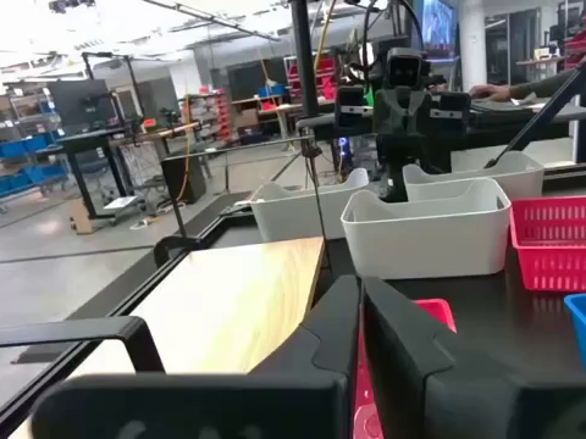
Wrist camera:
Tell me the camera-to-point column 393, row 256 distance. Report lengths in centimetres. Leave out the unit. 51.3
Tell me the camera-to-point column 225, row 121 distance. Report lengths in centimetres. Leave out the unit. 425.0
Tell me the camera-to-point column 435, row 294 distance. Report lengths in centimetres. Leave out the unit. 46.5
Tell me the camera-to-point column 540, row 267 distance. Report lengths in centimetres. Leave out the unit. 41.5
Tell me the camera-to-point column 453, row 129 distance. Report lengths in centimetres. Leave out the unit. 56.2
